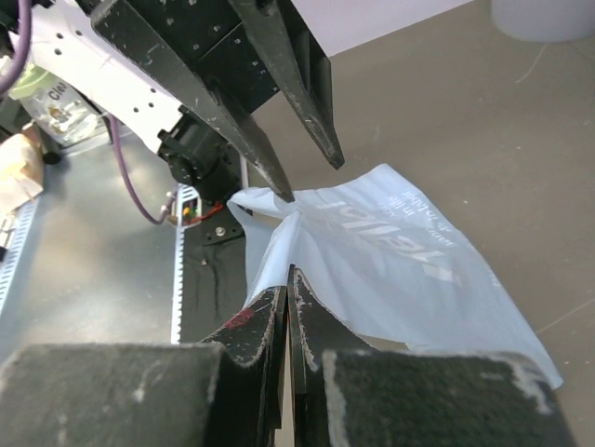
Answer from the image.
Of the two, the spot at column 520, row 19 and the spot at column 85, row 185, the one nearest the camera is the spot at column 520, row 19.
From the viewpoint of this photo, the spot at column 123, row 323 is 20.5 in away.
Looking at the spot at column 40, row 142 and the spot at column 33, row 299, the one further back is the spot at column 40, row 142.
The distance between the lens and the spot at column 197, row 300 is 19.8 in.
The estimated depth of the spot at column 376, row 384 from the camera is 1.2 in.
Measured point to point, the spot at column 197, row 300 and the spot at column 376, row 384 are 19.7 in apart.
